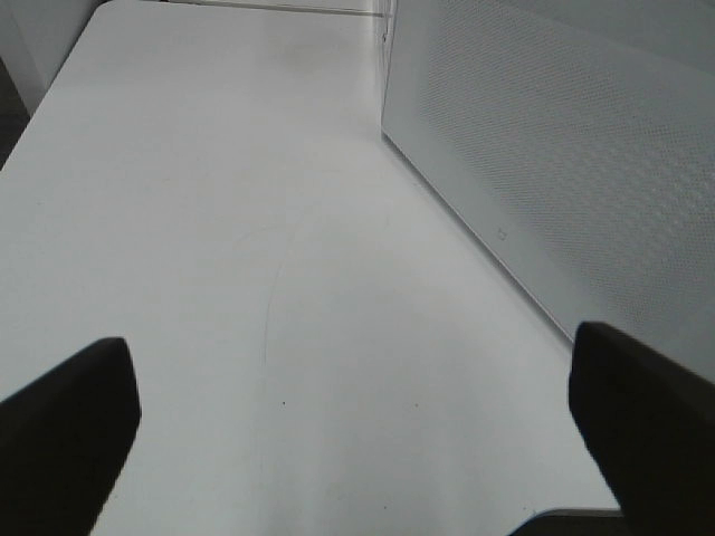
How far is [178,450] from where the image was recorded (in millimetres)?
344

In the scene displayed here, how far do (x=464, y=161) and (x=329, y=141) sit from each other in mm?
154

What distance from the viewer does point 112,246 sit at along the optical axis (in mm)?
442

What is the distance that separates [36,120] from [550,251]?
482 mm

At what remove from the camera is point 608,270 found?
347 millimetres

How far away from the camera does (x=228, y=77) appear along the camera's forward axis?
59.7 cm

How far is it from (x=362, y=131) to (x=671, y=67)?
32.3 centimetres

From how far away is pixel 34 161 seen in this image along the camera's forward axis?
498 millimetres

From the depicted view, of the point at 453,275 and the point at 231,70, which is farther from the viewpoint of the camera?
the point at 231,70

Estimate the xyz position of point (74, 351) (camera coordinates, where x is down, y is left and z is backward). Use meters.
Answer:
(0.074, 0.193, -0.382)

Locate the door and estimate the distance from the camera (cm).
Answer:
(559, 168), 35.2 cm

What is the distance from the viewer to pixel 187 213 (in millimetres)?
469

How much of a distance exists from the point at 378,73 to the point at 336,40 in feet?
0.258

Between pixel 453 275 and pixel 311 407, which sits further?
pixel 453 275

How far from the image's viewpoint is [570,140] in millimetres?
336

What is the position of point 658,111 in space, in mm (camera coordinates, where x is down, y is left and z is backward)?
(-66, -152, -279)

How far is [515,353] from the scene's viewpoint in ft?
1.323

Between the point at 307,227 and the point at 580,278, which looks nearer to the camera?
the point at 580,278
